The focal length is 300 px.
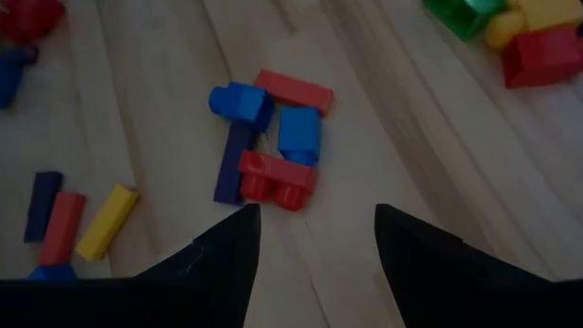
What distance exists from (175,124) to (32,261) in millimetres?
214

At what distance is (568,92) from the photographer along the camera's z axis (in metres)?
0.247

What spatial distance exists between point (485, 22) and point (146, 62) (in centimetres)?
35.1

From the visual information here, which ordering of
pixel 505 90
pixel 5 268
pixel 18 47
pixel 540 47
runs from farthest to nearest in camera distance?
pixel 18 47 > pixel 5 268 > pixel 505 90 > pixel 540 47

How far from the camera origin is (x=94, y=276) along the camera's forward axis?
30.3cm

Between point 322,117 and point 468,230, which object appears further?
point 322,117

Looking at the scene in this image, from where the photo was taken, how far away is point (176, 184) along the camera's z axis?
0.308 metres

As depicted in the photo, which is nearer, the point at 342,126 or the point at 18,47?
the point at 342,126

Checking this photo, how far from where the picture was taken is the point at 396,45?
11.47 inches

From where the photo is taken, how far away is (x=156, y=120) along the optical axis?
0.334 m

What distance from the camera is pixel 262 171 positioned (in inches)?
10.08

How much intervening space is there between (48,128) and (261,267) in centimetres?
31.8

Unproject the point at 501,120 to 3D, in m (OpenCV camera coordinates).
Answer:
(0.176, -0.036, 0.253)

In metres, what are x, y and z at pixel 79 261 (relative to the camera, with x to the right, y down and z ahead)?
(-0.219, 0.101, 0.311)

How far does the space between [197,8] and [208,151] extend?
18.2 centimetres

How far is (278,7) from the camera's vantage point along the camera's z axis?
0.334 m

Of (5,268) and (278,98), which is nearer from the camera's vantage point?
(278,98)

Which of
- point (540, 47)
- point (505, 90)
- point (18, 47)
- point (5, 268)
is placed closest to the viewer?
point (540, 47)

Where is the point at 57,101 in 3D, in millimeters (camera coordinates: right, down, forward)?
(-291, -78, 376)

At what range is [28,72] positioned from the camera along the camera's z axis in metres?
0.402

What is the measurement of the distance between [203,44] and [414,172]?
0.264m

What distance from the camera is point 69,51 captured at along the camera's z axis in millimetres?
394

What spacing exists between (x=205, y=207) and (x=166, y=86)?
149 mm
